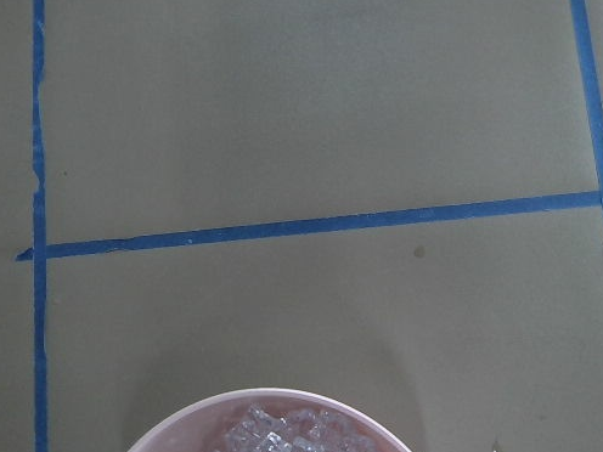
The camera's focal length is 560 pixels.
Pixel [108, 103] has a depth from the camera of 43 centimeters.
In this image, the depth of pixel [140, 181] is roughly 42 centimeters.
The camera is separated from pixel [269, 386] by 39 centimeters.
